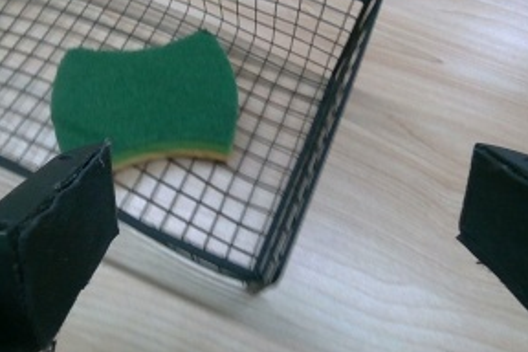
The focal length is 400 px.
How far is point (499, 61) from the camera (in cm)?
27.6
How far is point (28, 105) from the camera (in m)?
0.241
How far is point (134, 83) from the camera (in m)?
0.219
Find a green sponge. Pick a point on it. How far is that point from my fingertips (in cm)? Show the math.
Where the fingertips would meet: pixel (283, 156), depth ≈ 11.2 cm
Green sponge: pixel (147, 99), depth ≈ 21.5 cm
Forward = object depth − fingertip depth = 21.5 − 11.2 = 10.3 cm
Right of the fingertips ≈ -6.5 cm
Down from the fingertips ≈ -2.5 cm
Distance = √(forward² + right² + down²) = √(10.3² + (-6.5)² + (-2.5)²) = 12.4 cm
